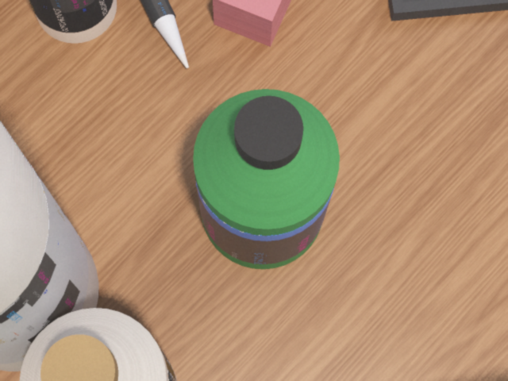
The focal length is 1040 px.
Q: Figure out whether the bottle at (x=264, y=176) or the spot at (x=245, y=257) is nearer the camera.
A: the bottle at (x=264, y=176)
Q: Less than 46 centimeters between the lens and the spot at (x=463, y=164)? Write 1 for yes and 0 for no.
A: 0
Q: Is the spot at (x=465, y=122) or is the spot at (x=309, y=210) the farther one from the camera?
A: the spot at (x=465, y=122)
Q: Looking at this photo, is the spot at (x=54, y=264) farther from the camera than the spot at (x=82, y=5)? Write 1 for yes and 0 for no.
A: 0
Q: How far is the spot at (x=502, y=288) from where the picture was taken? Measure in cm.
A: 57.8 centimeters
